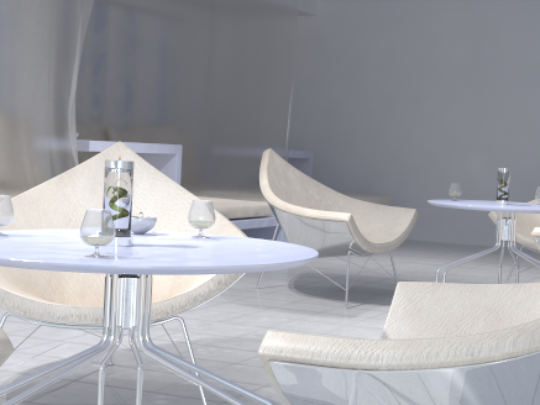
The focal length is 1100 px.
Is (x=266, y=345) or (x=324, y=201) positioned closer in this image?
(x=266, y=345)

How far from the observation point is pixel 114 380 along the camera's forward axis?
11.7ft

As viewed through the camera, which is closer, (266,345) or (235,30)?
(266,345)

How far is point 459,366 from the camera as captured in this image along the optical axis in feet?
5.38

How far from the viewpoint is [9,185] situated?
5.68 metres

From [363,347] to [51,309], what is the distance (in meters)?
1.55

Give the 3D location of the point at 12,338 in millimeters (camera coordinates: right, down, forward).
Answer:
(-954, 510, 4235)

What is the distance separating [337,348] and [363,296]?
410cm

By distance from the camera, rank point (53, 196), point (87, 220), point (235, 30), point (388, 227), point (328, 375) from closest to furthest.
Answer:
point (328, 375) < point (87, 220) < point (53, 196) < point (388, 227) < point (235, 30)

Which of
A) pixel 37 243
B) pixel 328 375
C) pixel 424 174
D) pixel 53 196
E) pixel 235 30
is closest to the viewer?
pixel 328 375

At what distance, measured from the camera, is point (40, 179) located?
220 inches

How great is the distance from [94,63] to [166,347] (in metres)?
4.36

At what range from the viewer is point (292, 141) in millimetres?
10263

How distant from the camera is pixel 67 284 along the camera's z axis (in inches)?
137

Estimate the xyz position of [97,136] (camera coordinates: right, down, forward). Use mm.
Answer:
(-1242, -480, 8102)

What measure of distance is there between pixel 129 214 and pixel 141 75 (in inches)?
221

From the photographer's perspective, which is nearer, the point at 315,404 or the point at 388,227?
the point at 315,404

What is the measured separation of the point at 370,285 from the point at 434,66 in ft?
12.7

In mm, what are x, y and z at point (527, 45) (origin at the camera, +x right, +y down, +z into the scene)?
(2206, -1356, 9238)

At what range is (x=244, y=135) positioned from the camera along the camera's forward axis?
299 inches

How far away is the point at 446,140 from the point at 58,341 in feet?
19.5

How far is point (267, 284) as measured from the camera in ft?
20.2

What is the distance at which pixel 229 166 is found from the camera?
25.1 ft
